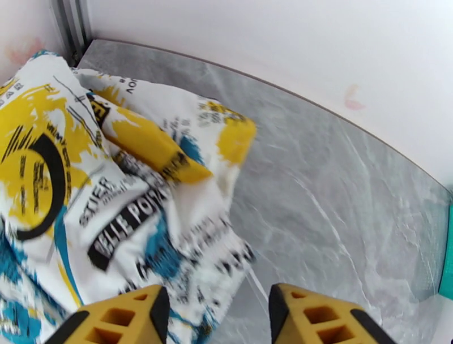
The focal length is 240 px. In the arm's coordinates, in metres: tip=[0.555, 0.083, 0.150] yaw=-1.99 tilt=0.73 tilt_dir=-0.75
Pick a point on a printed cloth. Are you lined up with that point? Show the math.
Printed cloth: at (115, 195)
Going straight down, the gripper lands at: (180, 253)
Gap right in the image ≈ -0.056 m
Gap up in the image ≈ 0.046 m
Image right, in the arm's axes = (cos(yaw), sin(yaw)) = (cos(-1.99), sin(-1.99)) = (-0.407, -0.913)
Image up, in the arm's axes = (-sin(yaw), cos(yaw)) = (0.913, -0.407)
Move = gap right × image right + gap up × image up = -0.056 × (-0.407, -0.913) + 0.046 × (0.913, -0.407) = (0.065, 0.032) m
Goal = tip + move = (0.555, 0.083) + (0.065, 0.032) = (0.620, 0.115) m
Length of the move = √(0.065² + 0.032²) = 0.072 m
Lined up (within 0.02 m)? 0.072 ≥ 0.02, so no
